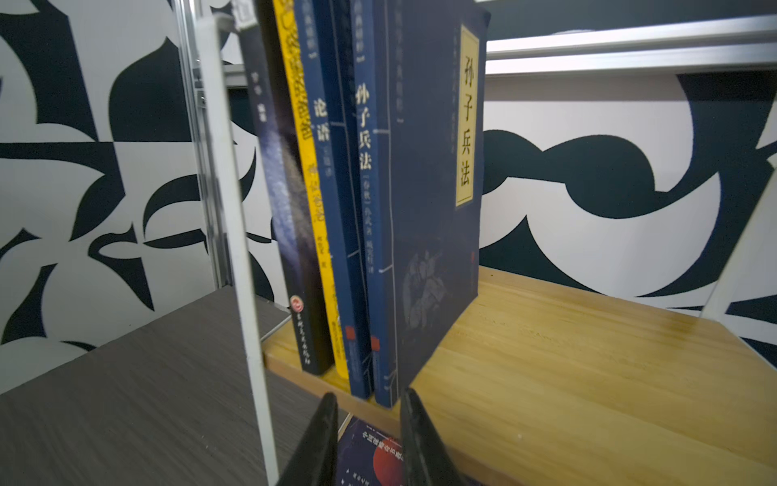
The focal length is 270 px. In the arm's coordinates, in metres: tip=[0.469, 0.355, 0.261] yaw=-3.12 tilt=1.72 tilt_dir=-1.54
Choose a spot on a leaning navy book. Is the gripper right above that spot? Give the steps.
Leaning navy book: at (433, 211)
Spot straight below the gripper: (363, 476)
Error right in the image ≈ 0.031 m
Error up in the image ≈ 0.065 m
Image right, in the arm's axes = (cos(yaw), sin(yaw)) = (cos(-3.12), sin(-3.12)) = (-1.000, -0.022)
Image up, in the arm's axes = (-sin(yaw), cos(yaw)) = (0.022, -1.000)
Move = error right × image right + error up × image up = 0.031 × (-1.000, -0.022) + 0.065 × (0.022, -1.000) = (-0.030, -0.066) m
Goal = tip + move = (0.469, 0.355) + (-0.030, -0.066) = (0.439, 0.289) m
Distance to move = √((-0.030)² + (-0.066)²) = 0.072 m
Lined up (within 0.02 m)? 0.072 ≥ 0.02, so no
